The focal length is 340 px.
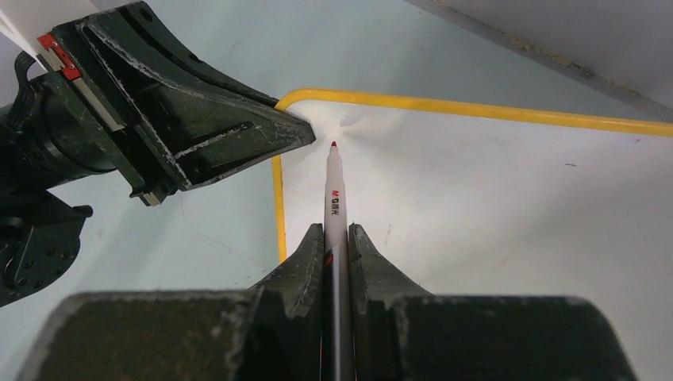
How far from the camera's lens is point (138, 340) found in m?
0.031

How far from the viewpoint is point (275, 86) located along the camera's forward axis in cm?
45.0

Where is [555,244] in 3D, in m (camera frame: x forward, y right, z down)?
(0.231, 0.148, 0.035)

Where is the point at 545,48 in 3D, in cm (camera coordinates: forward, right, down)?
(44.6, 27.2, -19.0)

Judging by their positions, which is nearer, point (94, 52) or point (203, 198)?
point (94, 52)

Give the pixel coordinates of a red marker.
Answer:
(334,190)

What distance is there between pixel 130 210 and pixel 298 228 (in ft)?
0.920

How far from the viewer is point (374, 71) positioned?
448 millimetres

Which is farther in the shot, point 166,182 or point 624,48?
point 624,48

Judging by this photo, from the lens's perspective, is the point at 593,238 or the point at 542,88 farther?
the point at 542,88

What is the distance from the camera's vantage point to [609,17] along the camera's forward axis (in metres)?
0.367

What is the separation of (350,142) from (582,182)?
142 millimetres

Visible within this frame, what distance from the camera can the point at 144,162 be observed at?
0.640ft

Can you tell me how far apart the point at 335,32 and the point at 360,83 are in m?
0.088

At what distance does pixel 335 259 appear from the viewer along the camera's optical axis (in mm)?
101

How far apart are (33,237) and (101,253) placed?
0.214 meters

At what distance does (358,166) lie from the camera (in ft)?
0.712

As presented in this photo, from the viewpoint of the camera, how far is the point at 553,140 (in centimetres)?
19.1
